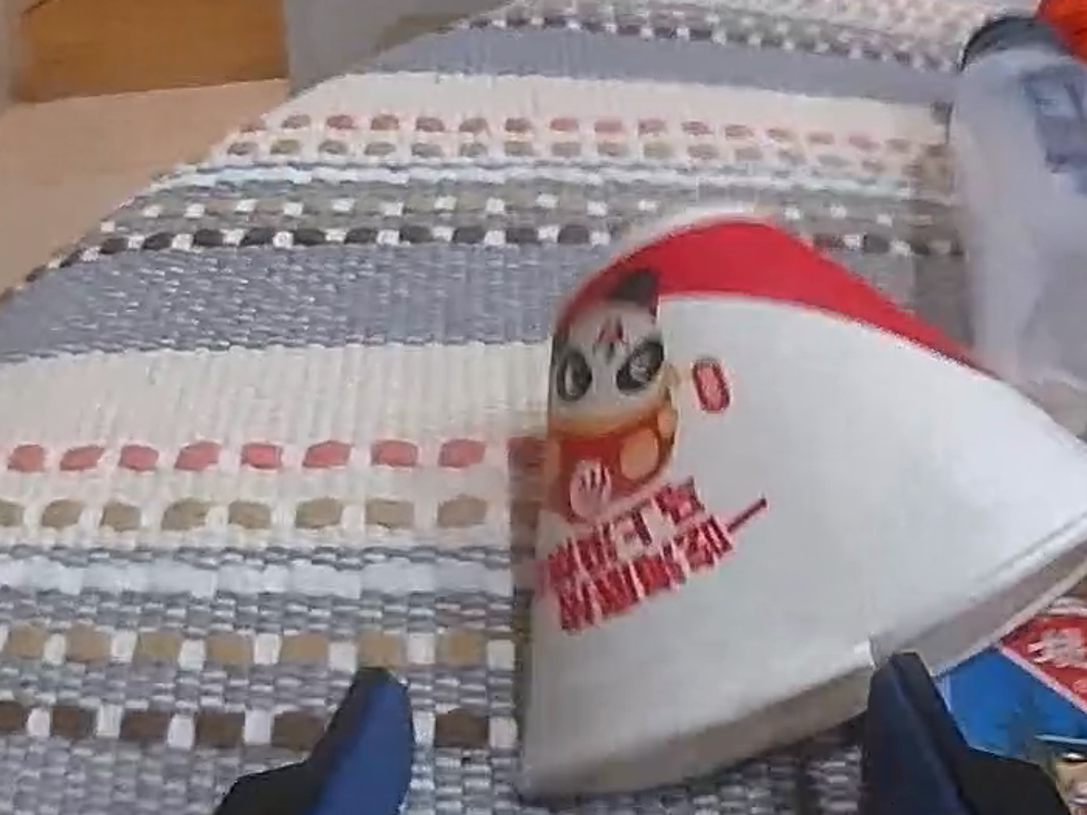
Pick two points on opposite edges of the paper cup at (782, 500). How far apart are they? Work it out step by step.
Physical size: about 8.8 cm
Endpoints: (552, 799), (922, 319)
Apparent size = sqrt((922 - 552)^2 + (799 - 319)^2) = 606 px
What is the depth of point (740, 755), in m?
0.13
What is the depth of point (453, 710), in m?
0.14
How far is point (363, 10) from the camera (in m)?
1.60
